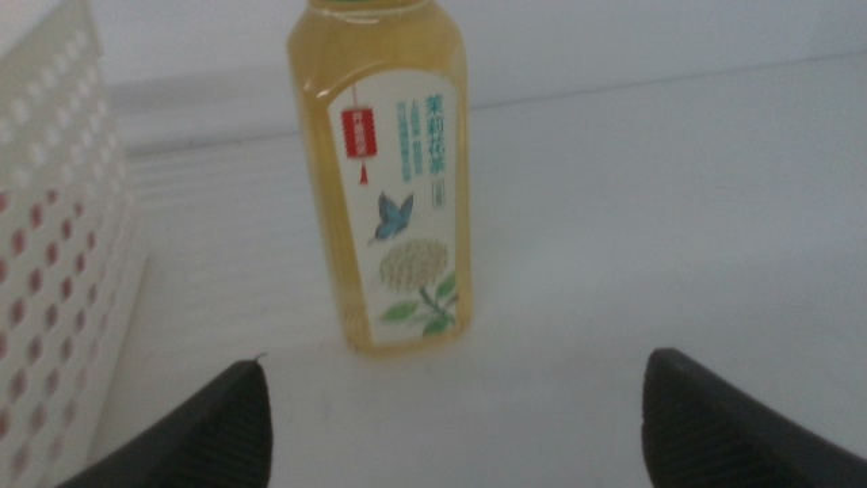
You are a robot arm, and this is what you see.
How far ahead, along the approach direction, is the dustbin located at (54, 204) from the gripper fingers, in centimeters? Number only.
13.2

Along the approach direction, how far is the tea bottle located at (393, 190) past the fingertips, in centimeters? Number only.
10.8

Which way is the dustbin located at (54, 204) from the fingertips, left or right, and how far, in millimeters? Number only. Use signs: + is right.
-152

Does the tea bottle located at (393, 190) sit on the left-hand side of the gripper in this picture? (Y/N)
Y.

